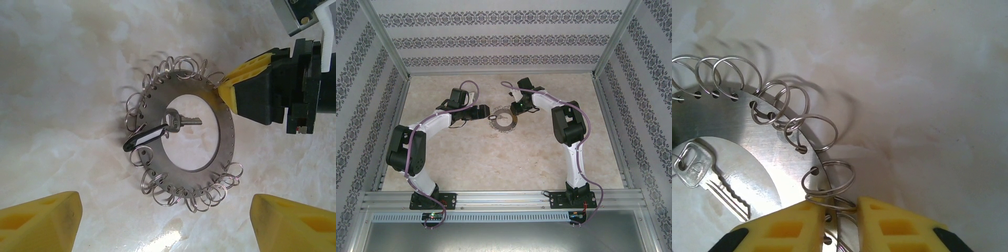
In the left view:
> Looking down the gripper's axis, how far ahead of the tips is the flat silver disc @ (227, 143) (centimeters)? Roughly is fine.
16 centimeters.
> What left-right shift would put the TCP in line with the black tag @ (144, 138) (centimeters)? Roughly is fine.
Left by 2 centimeters.
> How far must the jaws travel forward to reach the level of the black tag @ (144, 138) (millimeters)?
92 millimeters.
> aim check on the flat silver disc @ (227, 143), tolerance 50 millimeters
No.
